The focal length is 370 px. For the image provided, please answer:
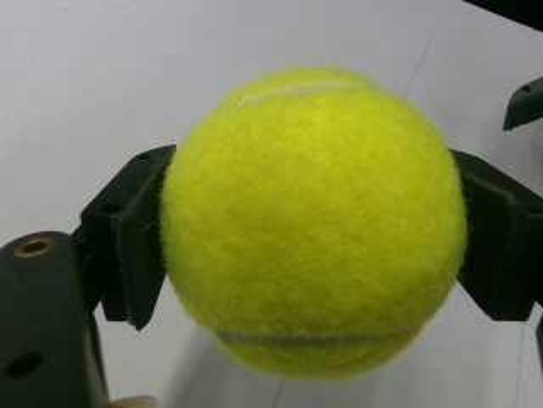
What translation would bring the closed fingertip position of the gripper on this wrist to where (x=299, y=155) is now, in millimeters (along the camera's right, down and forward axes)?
(-2, -4, -40)

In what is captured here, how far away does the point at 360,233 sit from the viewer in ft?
0.223

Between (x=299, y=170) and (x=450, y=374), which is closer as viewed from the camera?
(x=299, y=170)

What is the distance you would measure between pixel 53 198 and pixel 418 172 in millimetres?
159

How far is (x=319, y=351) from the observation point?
0.075 m

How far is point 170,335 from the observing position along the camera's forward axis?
0.476 ft

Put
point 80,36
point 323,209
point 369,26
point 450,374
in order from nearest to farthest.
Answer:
1. point 323,209
2. point 450,374
3. point 80,36
4. point 369,26

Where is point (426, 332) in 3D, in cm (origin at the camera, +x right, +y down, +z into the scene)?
(6.9, 5.7, 16.1)

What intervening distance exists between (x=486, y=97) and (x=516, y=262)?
0.210 metres

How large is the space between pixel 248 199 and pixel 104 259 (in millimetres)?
34

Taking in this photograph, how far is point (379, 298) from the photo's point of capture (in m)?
0.069

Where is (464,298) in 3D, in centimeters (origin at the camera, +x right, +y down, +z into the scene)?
(9.1, 4.5, 17.2)

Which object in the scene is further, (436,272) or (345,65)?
(345,65)

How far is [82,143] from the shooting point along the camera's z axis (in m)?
0.183

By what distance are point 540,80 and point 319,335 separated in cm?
18.1

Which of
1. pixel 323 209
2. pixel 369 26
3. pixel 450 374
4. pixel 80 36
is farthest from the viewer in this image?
pixel 369 26

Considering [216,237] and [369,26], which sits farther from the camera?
[369,26]

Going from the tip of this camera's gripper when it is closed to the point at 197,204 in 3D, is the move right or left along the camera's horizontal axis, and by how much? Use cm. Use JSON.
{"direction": "left", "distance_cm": 2.2}

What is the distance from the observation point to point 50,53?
0.210m

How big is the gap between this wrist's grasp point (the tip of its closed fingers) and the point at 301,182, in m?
0.040

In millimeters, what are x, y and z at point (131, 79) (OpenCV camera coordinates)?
(-79, -70, 209)

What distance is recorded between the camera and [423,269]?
0.232 feet

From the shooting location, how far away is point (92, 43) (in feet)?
0.716

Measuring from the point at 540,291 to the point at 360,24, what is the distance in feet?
0.789

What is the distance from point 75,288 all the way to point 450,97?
248mm

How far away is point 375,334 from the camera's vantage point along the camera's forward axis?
0.073 meters

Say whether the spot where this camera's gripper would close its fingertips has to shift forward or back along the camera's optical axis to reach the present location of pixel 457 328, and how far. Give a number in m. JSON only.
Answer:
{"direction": "forward", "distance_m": 0.056}
